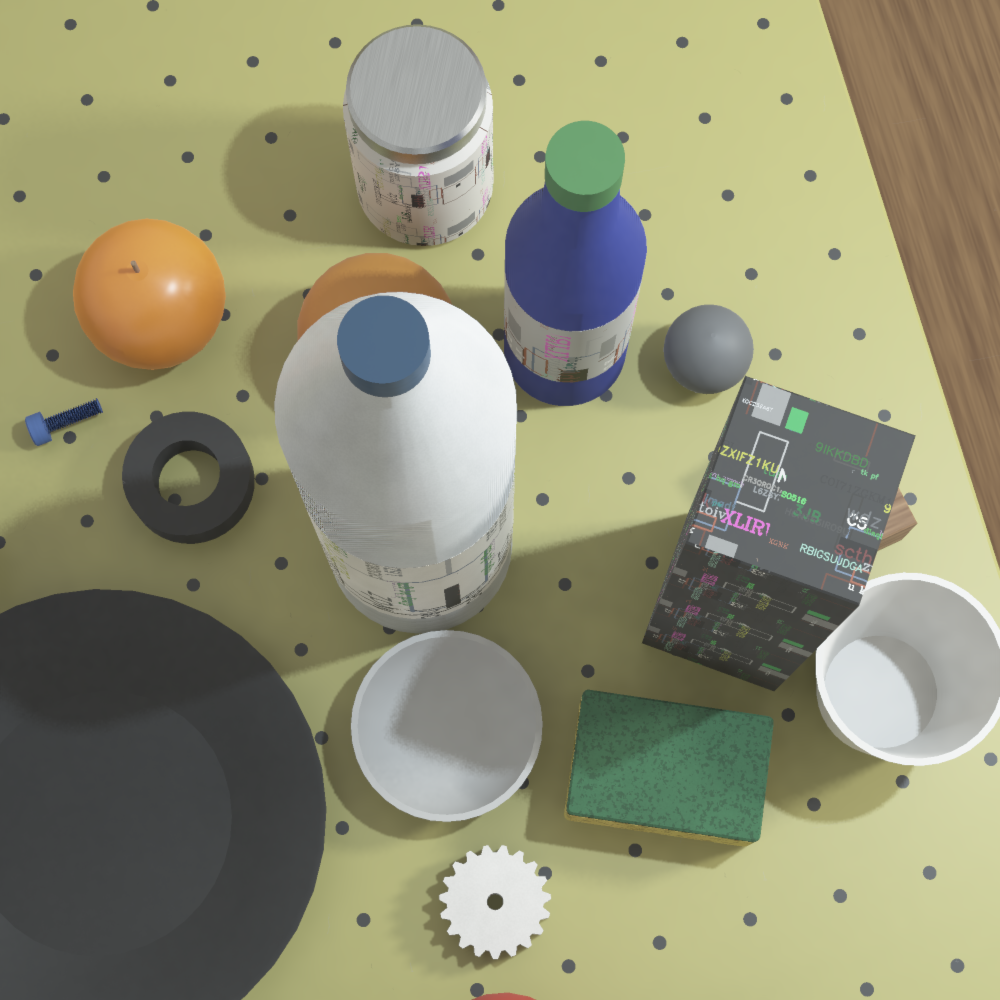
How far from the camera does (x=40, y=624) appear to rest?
2.981ft

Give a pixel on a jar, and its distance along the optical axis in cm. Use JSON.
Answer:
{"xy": [420, 134], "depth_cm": 86.4}

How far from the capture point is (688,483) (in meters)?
0.944

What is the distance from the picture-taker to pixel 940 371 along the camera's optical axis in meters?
1.664

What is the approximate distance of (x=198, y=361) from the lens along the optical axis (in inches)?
37.72

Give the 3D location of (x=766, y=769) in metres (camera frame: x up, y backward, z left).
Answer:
(-0.120, -0.874, -0.119)

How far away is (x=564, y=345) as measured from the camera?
861 mm

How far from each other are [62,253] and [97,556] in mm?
155

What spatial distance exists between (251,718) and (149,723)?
0.050m

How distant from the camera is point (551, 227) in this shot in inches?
30.58

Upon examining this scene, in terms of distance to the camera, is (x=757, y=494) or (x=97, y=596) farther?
(x=97, y=596)

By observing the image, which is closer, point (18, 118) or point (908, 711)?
point (908, 711)

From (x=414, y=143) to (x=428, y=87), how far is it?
0.090 ft

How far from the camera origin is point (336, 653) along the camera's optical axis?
0.925m

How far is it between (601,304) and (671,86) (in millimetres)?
222

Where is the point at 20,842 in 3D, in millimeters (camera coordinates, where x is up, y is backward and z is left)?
(-157, -900, 220)

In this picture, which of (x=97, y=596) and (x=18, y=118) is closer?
(x=97, y=596)

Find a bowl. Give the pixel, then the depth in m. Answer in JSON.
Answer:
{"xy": [446, 725], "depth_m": 0.913}

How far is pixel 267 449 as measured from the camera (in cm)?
94.8
